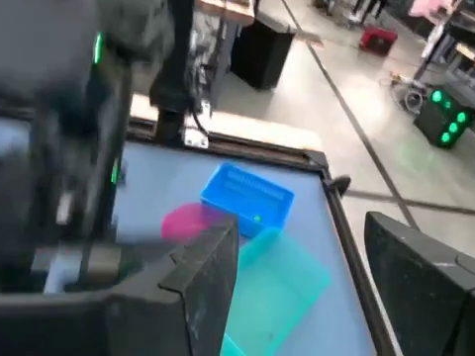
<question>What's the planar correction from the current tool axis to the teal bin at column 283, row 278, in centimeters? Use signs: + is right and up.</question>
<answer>(1.2, -28.8)</answer>
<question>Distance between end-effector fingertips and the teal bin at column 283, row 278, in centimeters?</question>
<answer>45.0</answer>
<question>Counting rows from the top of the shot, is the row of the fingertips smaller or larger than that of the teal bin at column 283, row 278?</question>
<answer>smaller</answer>
